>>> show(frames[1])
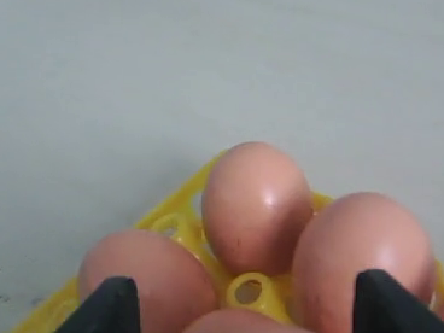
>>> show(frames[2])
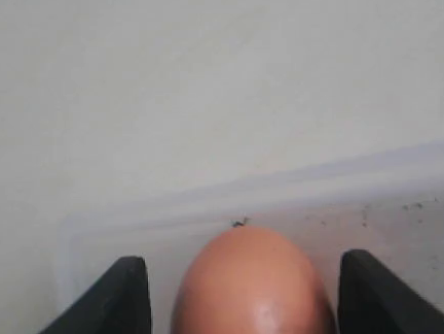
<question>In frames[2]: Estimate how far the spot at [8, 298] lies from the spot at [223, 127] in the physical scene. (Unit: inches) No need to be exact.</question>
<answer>approximately 6 in</answer>
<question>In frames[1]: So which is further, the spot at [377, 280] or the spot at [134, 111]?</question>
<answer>the spot at [134, 111]</answer>
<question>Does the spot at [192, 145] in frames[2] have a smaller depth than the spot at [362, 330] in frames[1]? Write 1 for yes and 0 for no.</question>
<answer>0</answer>
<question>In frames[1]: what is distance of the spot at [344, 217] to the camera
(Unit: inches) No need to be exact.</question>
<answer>approximately 7 in</answer>
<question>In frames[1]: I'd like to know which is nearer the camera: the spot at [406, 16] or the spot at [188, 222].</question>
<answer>the spot at [188, 222]</answer>
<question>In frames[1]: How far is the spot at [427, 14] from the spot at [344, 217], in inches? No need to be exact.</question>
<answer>approximately 9 in</answer>
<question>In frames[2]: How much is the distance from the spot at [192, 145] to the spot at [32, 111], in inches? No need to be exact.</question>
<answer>approximately 4 in</answer>
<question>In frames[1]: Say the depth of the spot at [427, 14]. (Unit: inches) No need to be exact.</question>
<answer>approximately 14 in</answer>
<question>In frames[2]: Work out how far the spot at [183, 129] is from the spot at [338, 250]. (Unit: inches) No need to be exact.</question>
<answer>approximately 3 in</answer>
